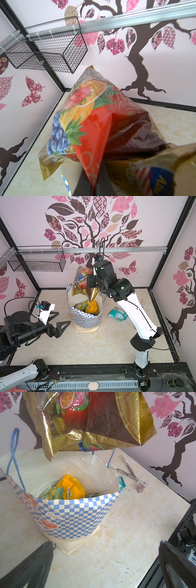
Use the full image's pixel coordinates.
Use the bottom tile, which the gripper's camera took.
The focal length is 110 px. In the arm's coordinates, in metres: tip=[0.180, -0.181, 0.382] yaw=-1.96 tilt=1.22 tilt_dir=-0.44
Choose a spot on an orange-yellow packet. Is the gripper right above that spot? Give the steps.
Orange-yellow packet: at (71, 489)
Where the gripper would land: (87, 581)
Gap right in the image ≈ -0.100 m
Gap up in the image ≈ 0.277 m
Image right, in the arm's axes = (cos(yaw), sin(yaw)) = (cos(-1.96), sin(-1.96)) = (-0.379, -0.925)
Image up, in the arm's axes = (-sin(yaw), cos(yaw)) = (0.925, -0.379)
Move = gap right · image right + gap up · image up = -0.100 · (-0.379, -0.925) + 0.277 · (0.925, -0.379) = (0.294, -0.012) m
New position = tip + move = (0.180, -0.181) + (0.294, -0.012) = (0.474, -0.193) m
Distance to move = √(0.294² + (-0.012)²) = 0.294 m
Lined up (within 0.02 m)? 0.294 ≥ 0.02, so no
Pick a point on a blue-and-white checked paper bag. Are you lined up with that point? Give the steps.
Blue-and-white checked paper bag: at (75, 517)
Where the gripper would land: (87, 581)
Gap right in the image ≈ -0.049 m
Gap up in the image ≈ 0.101 m
Image right, in the arm's axes = (cos(yaw), sin(yaw)) = (cos(-1.96), sin(-1.96)) = (-0.379, -0.925)
Image up, in the arm's axes = (-sin(yaw), cos(yaw)) = (0.925, -0.379)
Move = gap right · image right + gap up · image up = -0.049 · (-0.379, -0.925) + 0.101 · (0.925, -0.379) = (0.112, 0.007) m
New position = tip + move = (0.180, -0.181) + (0.112, 0.007) = (0.292, -0.174) m
Distance to move = √(0.112² + 0.007²) = 0.112 m
Lined up (within 0.02 m)? 0.112 ≥ 0.02, so no
